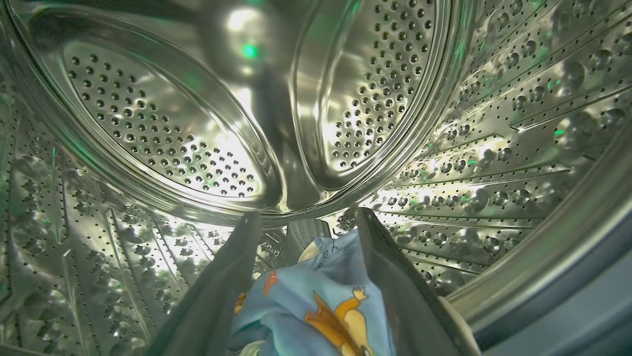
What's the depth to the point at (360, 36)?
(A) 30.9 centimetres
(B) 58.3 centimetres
(A)
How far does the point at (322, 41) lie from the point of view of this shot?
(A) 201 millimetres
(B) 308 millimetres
(B)
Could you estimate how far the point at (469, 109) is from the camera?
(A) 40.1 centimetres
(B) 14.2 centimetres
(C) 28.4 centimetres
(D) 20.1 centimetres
(C)
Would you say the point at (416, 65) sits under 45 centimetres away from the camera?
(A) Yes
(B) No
(A)
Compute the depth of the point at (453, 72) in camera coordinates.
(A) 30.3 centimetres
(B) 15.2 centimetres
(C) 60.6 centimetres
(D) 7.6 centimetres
(A)
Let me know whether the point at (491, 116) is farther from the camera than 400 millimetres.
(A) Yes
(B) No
(B)
